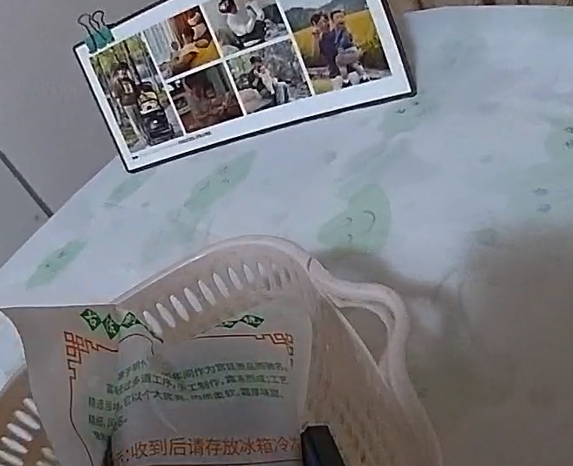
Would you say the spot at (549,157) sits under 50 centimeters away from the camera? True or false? true
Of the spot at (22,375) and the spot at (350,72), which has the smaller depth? spot at (22,375)
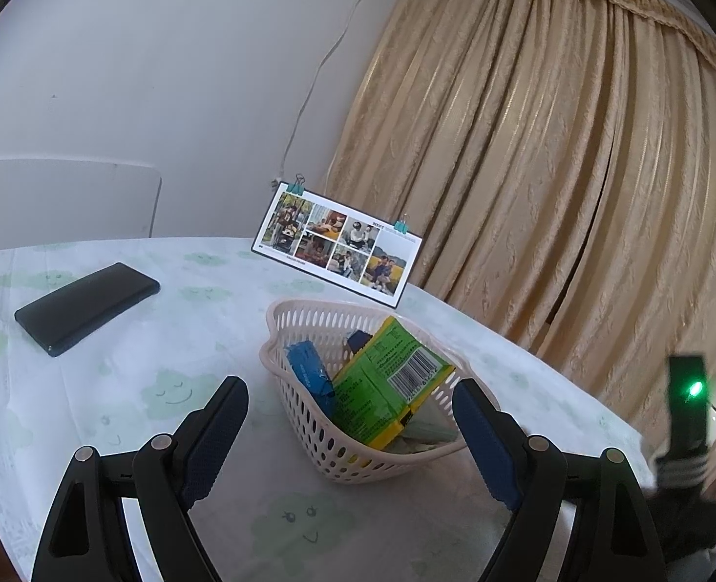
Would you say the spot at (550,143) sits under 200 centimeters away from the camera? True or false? true
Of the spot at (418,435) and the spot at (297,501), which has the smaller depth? spot at (297,501)
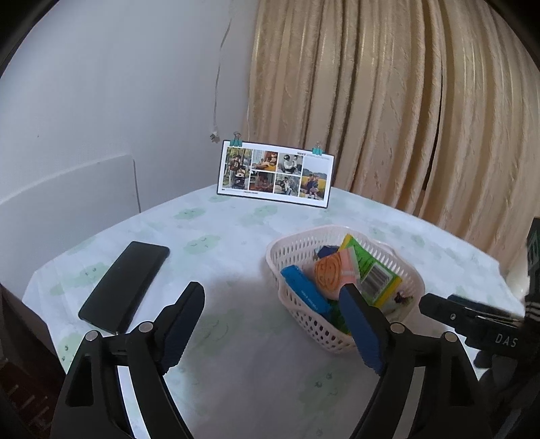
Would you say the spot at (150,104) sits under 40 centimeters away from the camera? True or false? false
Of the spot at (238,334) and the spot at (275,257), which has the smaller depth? spot at (238,334)
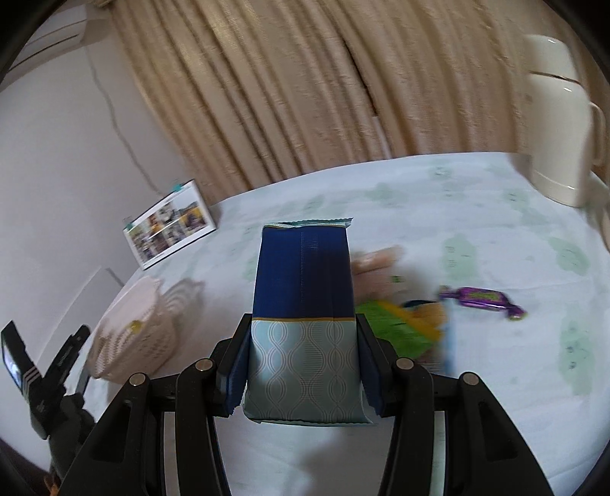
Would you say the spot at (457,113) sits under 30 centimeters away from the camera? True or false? false
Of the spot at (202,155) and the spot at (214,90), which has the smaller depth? spot at (214,90)
